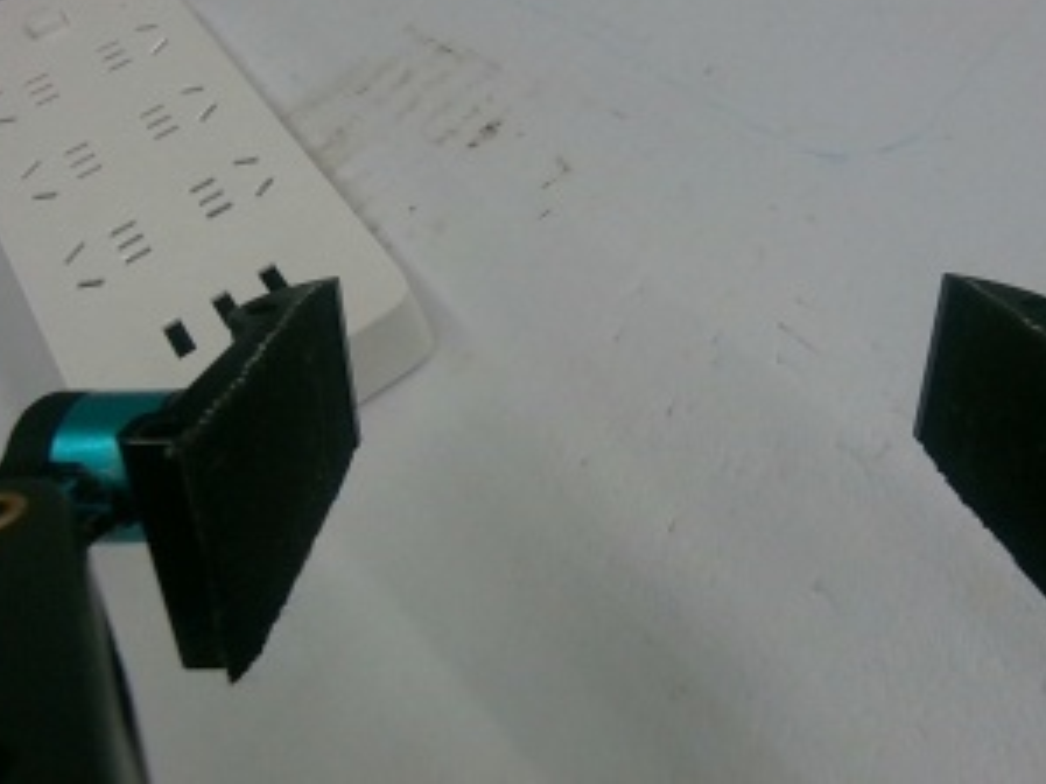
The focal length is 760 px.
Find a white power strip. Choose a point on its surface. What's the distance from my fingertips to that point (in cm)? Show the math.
Where the fingertips would meet: pixel (636, 407), depth ≈ 11.2 cm
White power strip: pixel (166, 211), depth ≈ 21.9 cm
Ahead = object depth - fingertip depth = 21.9 - 11.2 = 10.7 cm
Right of the fingertips ≈ -12.8 cm
Down from the fingertips ≈ -5.0 cm
Distance = √(ahead² + right² + down²) = √(10.7² + (-12.8)² + (-5.0)²) = 17.4 cm
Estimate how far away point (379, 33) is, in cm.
30.2
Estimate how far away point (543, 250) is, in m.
0.241
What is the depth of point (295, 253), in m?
0.208
